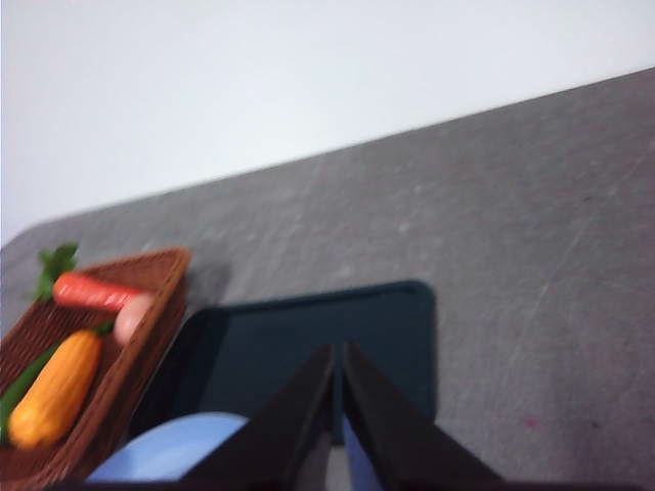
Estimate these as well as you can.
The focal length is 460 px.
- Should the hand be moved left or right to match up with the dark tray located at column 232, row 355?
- Pretty sure it's left.
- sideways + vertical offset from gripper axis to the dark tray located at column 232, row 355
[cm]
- It's 9.8 cm left and 18.5 cm down.
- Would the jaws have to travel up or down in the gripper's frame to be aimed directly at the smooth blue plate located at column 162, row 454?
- Move the gripper down.
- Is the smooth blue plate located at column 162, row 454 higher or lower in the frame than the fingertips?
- The smooth blue plate located at column 162, row 454 is lower in the frame.
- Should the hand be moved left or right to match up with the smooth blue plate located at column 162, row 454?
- Pretty sure it's left.
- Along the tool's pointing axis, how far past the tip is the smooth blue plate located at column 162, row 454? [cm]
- Roughly 16.8 cm ahead of the tips.
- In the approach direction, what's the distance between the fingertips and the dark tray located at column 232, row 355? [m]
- Something like 0.265 m.
